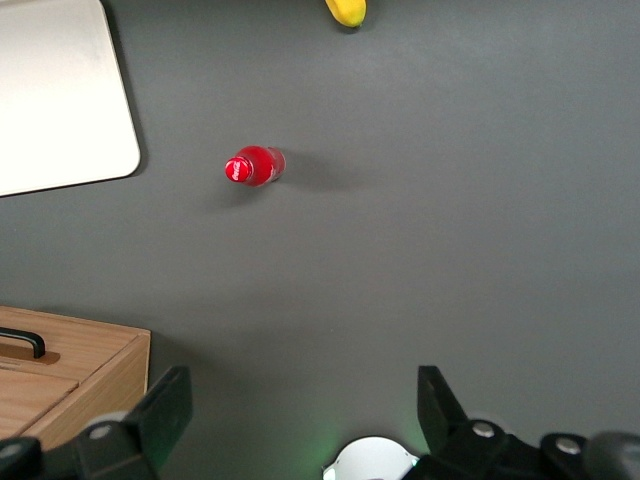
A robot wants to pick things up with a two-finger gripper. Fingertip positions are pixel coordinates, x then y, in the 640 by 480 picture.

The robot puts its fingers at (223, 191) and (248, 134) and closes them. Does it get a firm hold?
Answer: Yes

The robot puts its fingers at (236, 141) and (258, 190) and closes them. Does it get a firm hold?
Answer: Yes

